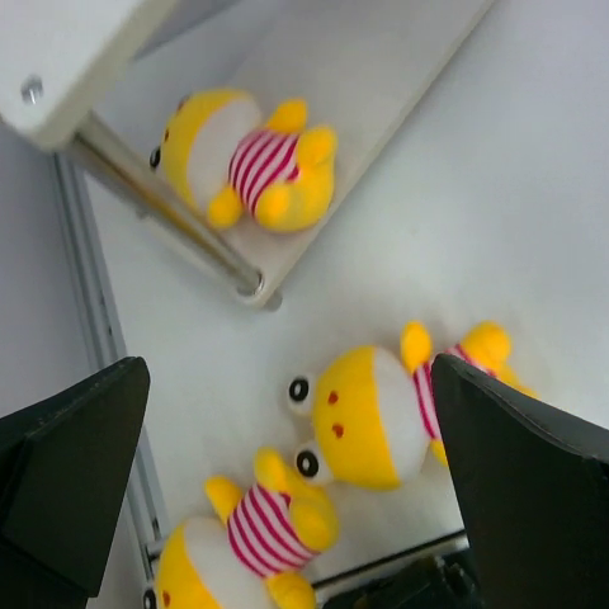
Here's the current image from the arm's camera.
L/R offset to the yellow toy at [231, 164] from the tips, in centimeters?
5.2cm left.
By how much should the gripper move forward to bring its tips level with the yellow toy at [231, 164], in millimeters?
Approximately 308mm.
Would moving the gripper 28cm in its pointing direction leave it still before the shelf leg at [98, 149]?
No.
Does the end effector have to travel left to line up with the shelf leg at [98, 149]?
Yes.
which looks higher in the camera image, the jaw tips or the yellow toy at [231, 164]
The yellow toy at [231, 164].
